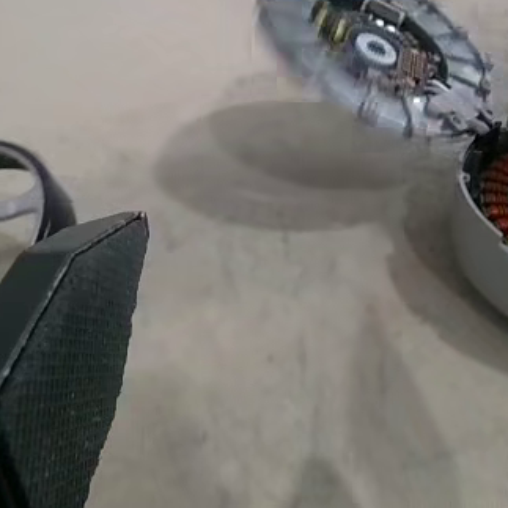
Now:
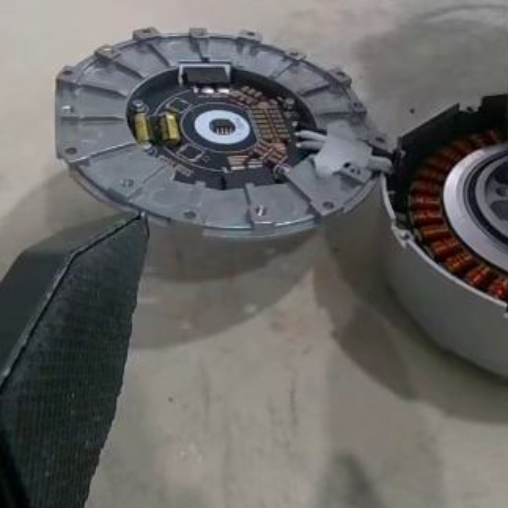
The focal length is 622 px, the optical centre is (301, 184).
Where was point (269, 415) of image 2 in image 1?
[356, 381]
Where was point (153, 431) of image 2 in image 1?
[252, 378]
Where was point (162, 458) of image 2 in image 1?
[258, 401]
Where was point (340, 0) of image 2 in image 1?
hidden
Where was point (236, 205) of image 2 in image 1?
moved
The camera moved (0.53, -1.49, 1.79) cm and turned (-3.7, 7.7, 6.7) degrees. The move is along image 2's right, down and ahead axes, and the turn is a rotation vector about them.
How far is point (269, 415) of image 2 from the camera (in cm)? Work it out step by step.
Match in image 1: (356, 381)
Lens distortion: small
Corrected for the turn = (356, 381) rotated by (3.7, -7.7, -6.7) degrees = (292, 334)
Shift in y = 334 - 415 = -81 px
Pixels from centre = 334 - 184 = 150 px
Depth = (focal length * move down - pixels from centre * move ahead) / shift = (622 * (-1.49) - 150 * 1.79) / (-81) = (-926.78 - 268.5) / (-81) = -1195.28 / (-81) = 14.8 cm
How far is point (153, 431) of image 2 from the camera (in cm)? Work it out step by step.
Match in image 1: (252, 378)
Lens distortion: small
Corrected for the turn = (252, 378) rotated by (3.7, -7.7, -6.7) degrees = (189, 347)
Shift in y = 347 - 431 = -84 px
Pixels from centre = 347 - 184 = 163 px
Depth = (focal length * move down - pixels from centre * move ahead) / shift = (622 * (-1.49) - 163 * 1.79) / (-84) = (-926.78 - 291.77) / (-84) = -1218.55 / (-84) = 14.5 cm
